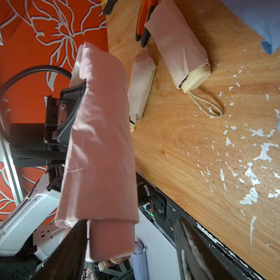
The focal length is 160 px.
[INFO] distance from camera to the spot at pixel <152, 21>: 30.2 centimeters
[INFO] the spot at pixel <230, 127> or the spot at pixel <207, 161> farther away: The spot at pixel <207, 161>
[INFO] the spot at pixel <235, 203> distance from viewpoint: 27.7 centimeters
